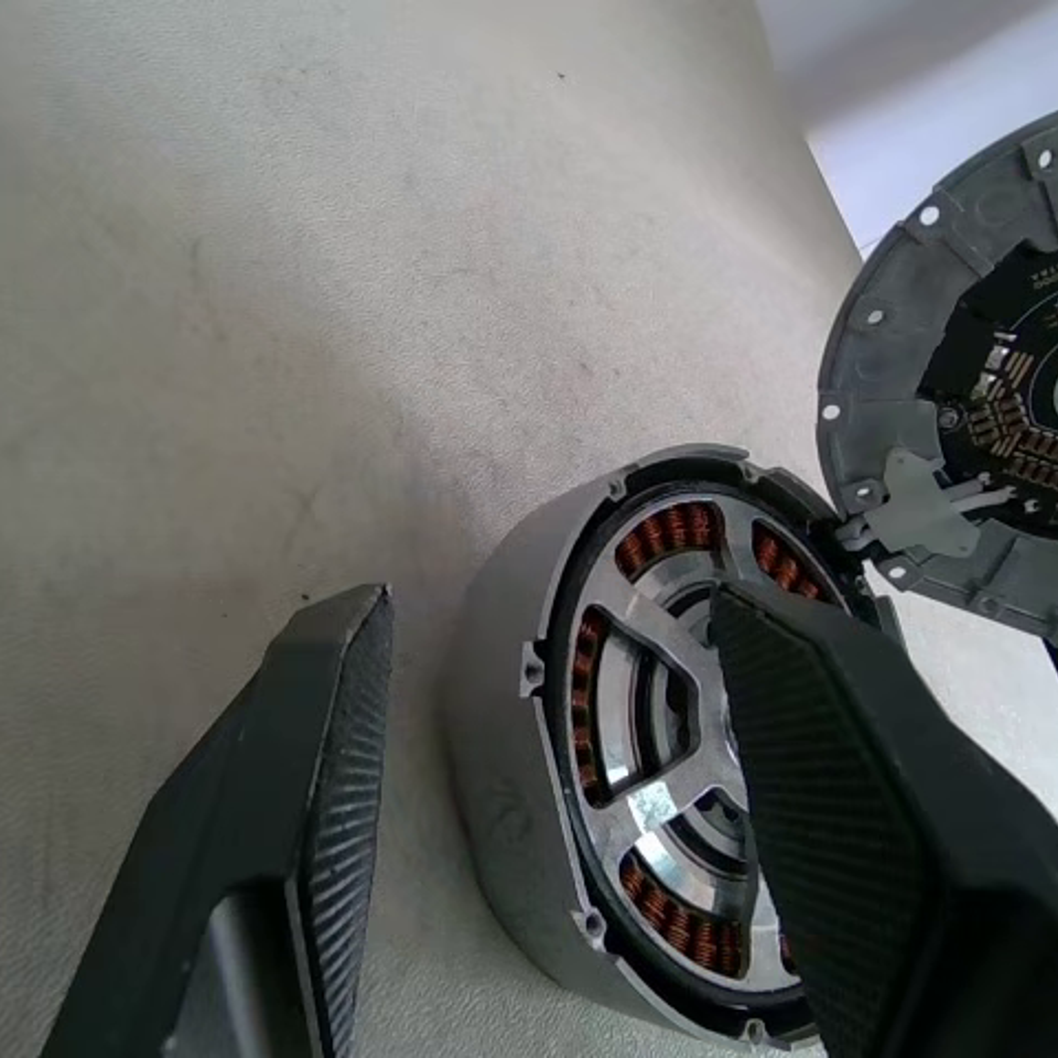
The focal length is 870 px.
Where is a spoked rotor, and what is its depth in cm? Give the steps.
Pixel: (664, 761)
Edges: (661, 953), (715, 491)
Size in the image = √((715 − 661)² + (953 − 491)²) = 465 px
True size ≈ 7.3 cm
Distance = focal length × true size ÷ size in the image = 870 × 7.3 ÷ 465 = 13.7 cm
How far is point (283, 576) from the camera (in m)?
0.125
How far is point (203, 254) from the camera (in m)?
0.142
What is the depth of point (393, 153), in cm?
20.3
